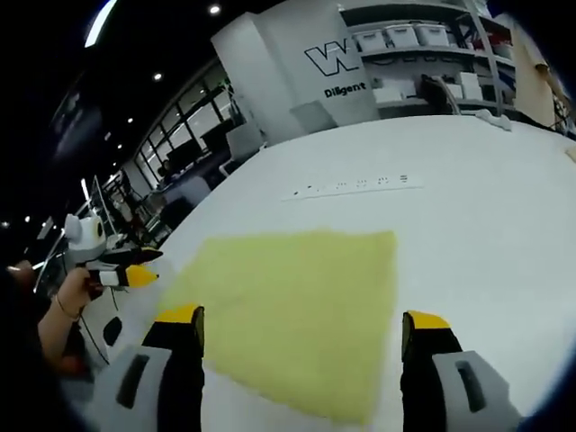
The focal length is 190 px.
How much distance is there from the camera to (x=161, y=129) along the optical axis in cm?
338.9

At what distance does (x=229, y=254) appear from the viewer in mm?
326

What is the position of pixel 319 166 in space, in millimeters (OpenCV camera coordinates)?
(56, -162, 497)

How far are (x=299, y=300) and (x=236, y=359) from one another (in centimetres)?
10.4

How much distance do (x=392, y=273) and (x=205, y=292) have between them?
0.271m

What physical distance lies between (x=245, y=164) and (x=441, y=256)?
2.981ft

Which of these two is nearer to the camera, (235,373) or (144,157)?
(235,373)

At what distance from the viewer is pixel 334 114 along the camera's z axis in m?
2.129

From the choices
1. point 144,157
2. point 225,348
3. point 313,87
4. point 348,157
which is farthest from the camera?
point 144,157

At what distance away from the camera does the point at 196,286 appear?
288 millimetres

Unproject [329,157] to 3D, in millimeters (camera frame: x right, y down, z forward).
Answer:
(89, -196, 523)

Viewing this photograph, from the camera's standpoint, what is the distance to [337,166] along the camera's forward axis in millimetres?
457

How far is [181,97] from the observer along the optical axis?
2.764 m

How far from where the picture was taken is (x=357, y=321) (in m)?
0.157

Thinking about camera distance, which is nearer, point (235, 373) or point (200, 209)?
point (235, 373)

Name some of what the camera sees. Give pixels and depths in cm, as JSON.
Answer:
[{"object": "white strip", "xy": [351, 186], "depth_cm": 35.4}]

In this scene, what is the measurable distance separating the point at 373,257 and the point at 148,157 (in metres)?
6.328

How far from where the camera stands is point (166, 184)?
7.533 ft
